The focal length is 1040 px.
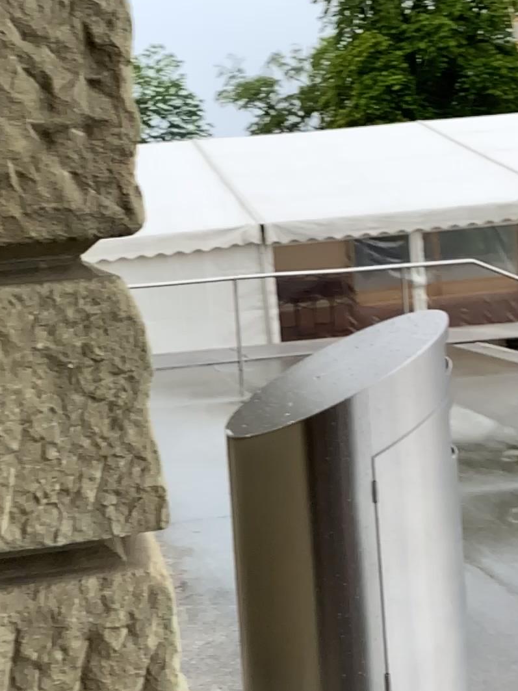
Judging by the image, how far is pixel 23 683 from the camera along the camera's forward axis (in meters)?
1.79

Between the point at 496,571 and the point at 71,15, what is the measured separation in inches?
128

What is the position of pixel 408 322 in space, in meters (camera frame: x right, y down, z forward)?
(0.32, -0.05, 2.25)

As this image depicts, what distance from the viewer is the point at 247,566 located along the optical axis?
2253 millimetres

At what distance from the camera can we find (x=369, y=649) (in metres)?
2.15

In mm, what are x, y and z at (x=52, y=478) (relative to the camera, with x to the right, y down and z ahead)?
(-349, 225, 1771)

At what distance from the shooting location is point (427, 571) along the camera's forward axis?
220cm

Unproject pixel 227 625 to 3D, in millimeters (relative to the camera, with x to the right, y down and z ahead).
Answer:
(-124, 1098, 4197)

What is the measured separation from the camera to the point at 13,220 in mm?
1699

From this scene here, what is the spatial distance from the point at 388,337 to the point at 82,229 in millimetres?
793

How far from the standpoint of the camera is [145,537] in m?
1.84

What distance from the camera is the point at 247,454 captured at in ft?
7.29

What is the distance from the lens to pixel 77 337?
5.78 ft

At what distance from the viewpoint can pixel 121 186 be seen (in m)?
1.75
